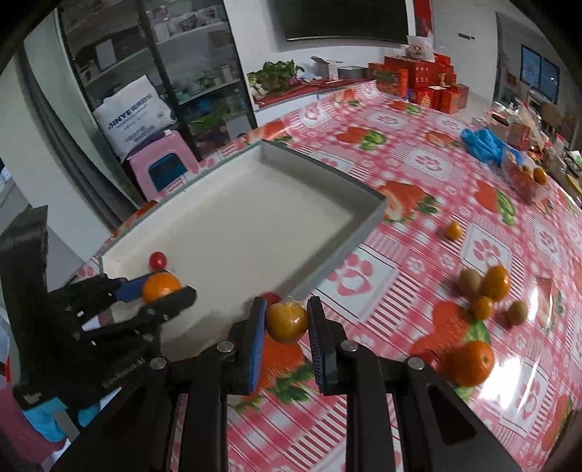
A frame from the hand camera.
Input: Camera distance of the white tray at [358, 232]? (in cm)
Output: 18.6 centimeters
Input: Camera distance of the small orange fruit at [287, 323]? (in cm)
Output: 10.9 centimeters
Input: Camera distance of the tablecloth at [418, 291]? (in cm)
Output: 17.6 centimeters
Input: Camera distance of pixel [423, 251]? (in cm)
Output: 19.8 centimeters
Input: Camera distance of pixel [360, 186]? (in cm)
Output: 22.2 centimeters
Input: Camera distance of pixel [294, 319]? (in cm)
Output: 11.0 centimeters
